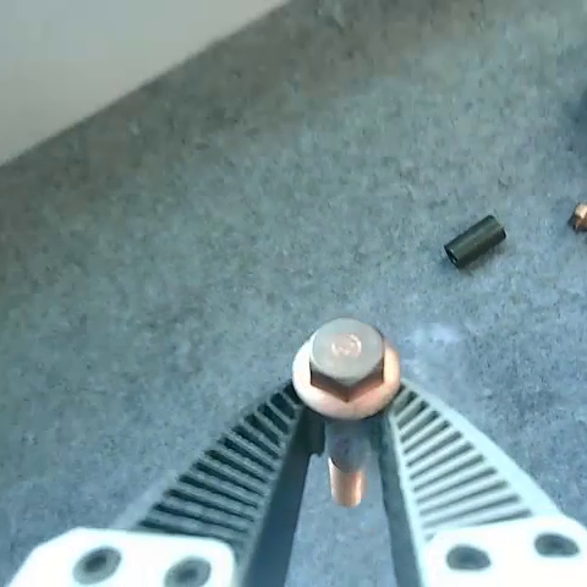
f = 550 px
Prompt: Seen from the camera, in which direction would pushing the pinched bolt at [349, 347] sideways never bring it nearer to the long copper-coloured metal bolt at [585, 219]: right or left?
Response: left

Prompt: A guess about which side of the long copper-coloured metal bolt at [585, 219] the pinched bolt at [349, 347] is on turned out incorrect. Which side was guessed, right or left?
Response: right

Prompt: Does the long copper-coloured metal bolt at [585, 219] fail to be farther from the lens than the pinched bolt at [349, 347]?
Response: no

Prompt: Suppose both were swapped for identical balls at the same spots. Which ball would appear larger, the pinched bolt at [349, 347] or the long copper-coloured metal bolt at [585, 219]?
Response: the pinched bolt

